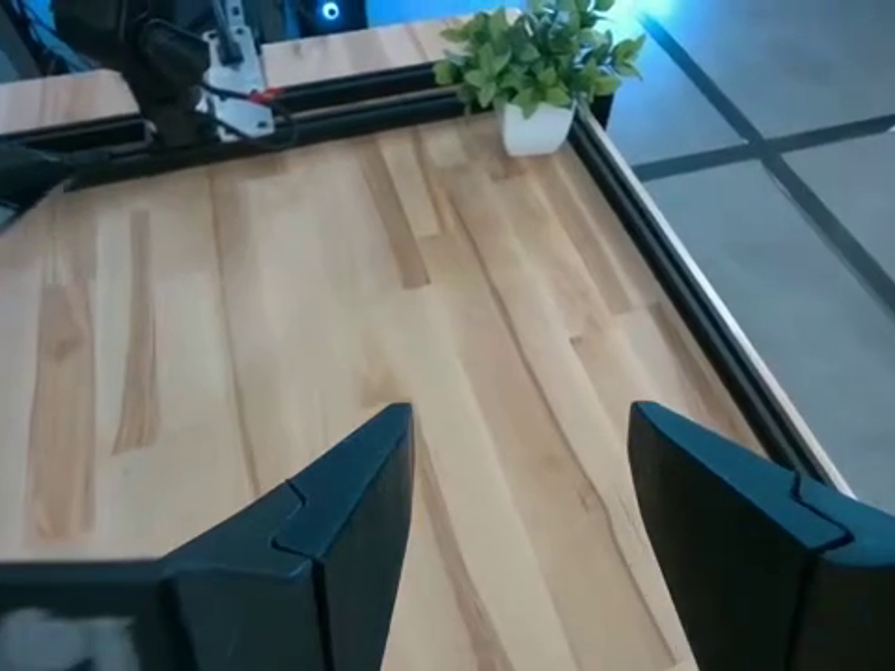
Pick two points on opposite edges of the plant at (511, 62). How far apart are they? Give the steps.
Physical span ≈ 16.0 cm
Edges: (436, 79), (613, 40)
Span in pixels = √((613 − 436)² + (79 − 40)²) = 181 px
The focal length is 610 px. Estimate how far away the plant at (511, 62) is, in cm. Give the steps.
Depth = focal length × physical span / span in pixels = 610 × 16.0 / 181 = 53.9 cm
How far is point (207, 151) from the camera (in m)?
0.571
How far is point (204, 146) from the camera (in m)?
0.567
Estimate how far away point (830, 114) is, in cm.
205.2
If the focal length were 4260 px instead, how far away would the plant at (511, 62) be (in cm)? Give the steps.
Depth = focal length × physical span / span in pixels = 4260 × 16.0 / 181 = 376.6 cm
